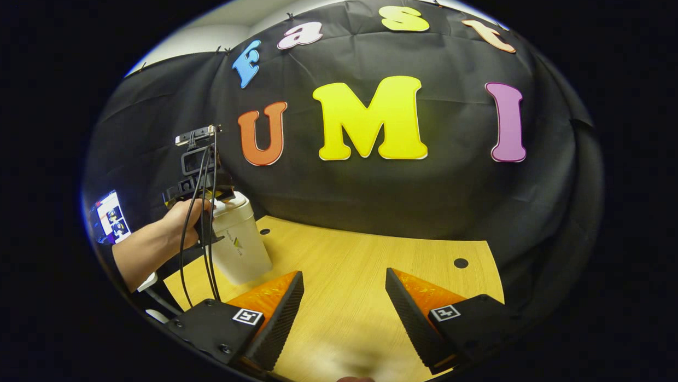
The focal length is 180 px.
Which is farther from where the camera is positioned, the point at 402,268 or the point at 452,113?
the point at 402,268

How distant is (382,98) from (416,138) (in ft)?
0.562

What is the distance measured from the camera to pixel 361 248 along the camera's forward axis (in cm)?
61.2

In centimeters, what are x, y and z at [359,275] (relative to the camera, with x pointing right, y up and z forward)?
(6.2, -29.5, 48.4)

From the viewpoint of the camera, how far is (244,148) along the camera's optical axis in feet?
2.360

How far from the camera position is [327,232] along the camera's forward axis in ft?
2.397

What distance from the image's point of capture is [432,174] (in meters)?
0.481

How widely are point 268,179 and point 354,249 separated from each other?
49.1 cm

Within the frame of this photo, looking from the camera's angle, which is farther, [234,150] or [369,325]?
[234,150]

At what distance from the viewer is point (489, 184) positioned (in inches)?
16.25

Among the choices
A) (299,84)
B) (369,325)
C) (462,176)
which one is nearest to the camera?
(369,325)

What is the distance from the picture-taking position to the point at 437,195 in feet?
1.655

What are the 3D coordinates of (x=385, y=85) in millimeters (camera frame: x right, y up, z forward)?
(138, 365, 432)

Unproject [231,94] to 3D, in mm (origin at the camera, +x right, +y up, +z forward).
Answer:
(-536, 538, 616)

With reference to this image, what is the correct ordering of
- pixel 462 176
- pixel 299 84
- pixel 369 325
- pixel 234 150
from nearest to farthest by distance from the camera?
1. pixel 369 325
2. pixel 462 176
3. pixel 299 84
4. pixel 234 150

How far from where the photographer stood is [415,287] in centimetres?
10.2

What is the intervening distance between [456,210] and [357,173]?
1.229 feet

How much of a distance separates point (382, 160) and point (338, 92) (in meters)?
0.297

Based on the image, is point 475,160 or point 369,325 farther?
point 475,160

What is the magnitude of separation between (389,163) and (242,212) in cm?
45.3

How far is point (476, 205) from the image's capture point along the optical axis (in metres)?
0.461

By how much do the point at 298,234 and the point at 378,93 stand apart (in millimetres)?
685

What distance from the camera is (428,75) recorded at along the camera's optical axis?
369 millimetres
